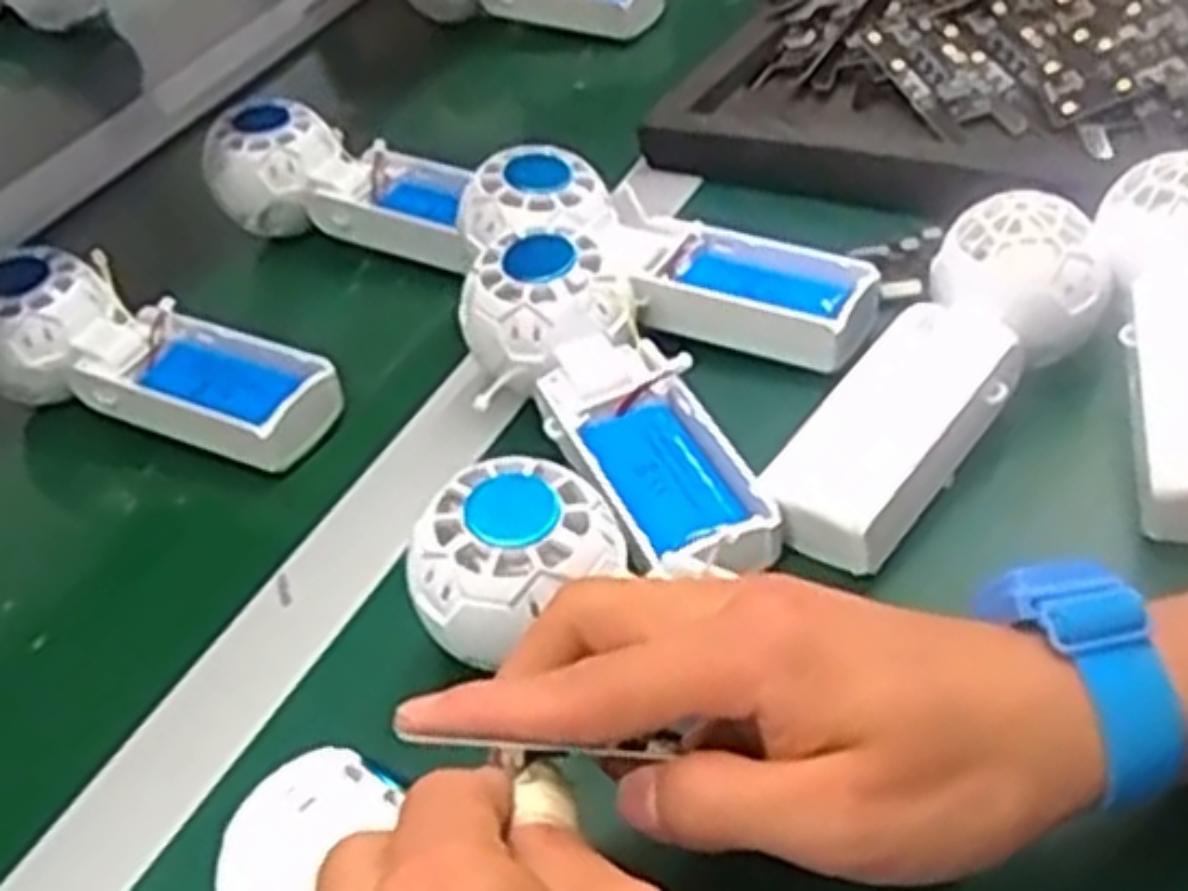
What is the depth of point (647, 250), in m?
0.541
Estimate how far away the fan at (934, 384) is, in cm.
49.1
